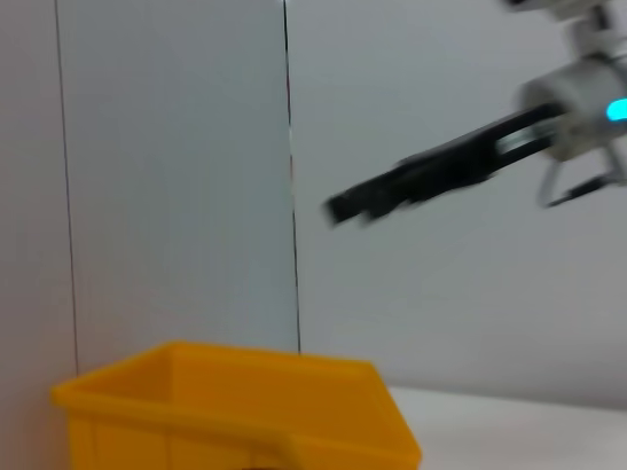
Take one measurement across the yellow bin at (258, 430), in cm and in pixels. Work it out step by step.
Actual size ≈ 22.9 cm
Opposite edges: (62, 406), (394, 406)
Apparent size = 394 − 62 = 332 px
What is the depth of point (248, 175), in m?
0.788
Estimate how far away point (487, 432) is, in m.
0.681
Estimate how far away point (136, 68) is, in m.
0.605
